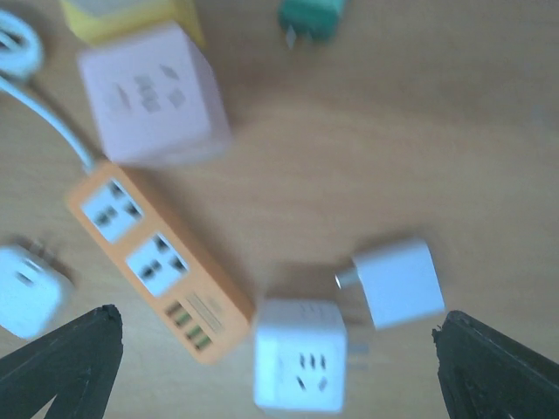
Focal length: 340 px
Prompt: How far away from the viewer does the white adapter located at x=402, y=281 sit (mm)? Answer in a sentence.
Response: Measured from the camera, the white adapter located at x=402, y=281 is 234 millimeters away.

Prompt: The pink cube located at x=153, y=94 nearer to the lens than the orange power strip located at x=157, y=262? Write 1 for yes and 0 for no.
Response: 1

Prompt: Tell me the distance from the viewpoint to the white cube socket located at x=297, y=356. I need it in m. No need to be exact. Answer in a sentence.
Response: Relative to the camera, the white cube socket located at x=297, y=356 sits at a depth of 0.21 meters.

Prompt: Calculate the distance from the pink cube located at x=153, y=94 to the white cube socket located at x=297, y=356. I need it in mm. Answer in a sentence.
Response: The segment joining the pink cube located at x=153, y=94 and the white cube socket located at x=297, y=356 has a length of 172 millimeters.

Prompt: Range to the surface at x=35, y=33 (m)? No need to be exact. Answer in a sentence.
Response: The depth of the surface at x=35, y=33 is 0.25 meters.

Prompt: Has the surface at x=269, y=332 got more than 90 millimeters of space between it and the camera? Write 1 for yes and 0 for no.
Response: 1

